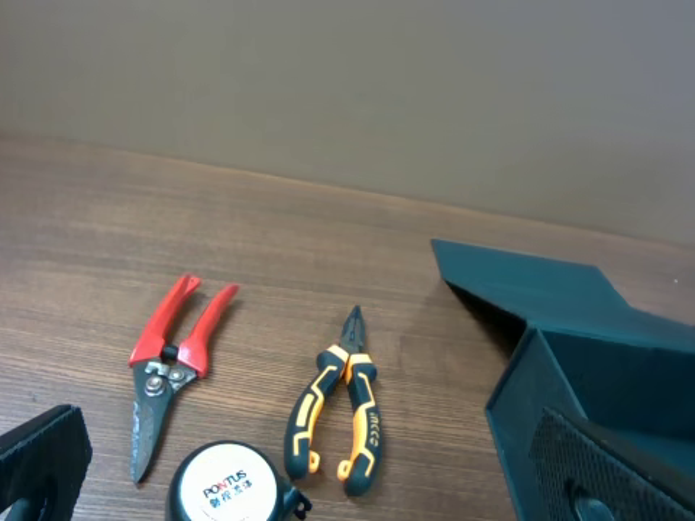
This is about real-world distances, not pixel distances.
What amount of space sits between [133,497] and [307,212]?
0.36m

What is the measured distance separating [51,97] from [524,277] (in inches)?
23.59

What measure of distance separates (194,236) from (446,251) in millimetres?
268

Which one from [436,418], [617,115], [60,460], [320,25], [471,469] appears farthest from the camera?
[617,115]

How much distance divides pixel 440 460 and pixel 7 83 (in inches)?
25.11

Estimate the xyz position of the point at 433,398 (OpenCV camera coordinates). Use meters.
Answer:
(0.060, 0.098, 0.339)

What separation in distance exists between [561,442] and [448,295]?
1.208 ft

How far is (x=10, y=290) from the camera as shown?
0.34 m

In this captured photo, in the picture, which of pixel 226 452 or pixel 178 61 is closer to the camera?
pixel 226 452

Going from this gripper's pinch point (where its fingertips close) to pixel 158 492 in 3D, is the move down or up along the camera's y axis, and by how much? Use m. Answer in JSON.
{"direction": "down", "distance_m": 0.088}

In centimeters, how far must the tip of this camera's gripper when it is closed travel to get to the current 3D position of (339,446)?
20.9

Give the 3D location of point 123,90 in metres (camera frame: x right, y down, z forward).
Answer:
(-0.274, -0.208, 0.554)

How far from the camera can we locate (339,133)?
1.929ft

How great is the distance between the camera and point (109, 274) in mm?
378

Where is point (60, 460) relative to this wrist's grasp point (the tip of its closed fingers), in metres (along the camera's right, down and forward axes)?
(-0.045, 0.003, -0.013)

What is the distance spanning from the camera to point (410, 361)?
1.205 ft

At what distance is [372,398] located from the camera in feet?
0.98

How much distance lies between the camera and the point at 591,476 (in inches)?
3.12

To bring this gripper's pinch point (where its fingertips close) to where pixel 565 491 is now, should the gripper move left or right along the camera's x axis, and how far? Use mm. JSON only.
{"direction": "right", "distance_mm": 47}

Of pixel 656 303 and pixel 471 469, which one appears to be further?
pixel 656 303

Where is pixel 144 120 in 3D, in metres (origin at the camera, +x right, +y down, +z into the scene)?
(-0.257, -0.176, 0.574)

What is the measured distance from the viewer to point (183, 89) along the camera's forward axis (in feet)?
1.82

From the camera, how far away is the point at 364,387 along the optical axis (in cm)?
30.7

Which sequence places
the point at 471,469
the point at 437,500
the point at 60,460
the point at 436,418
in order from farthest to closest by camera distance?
the point at 436,418 → the point at 471,469 → the point at 437,500 → the point at 60,460

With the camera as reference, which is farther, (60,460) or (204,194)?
(204,194)

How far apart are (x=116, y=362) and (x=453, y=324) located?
27.2 cm

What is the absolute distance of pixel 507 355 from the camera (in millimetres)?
397
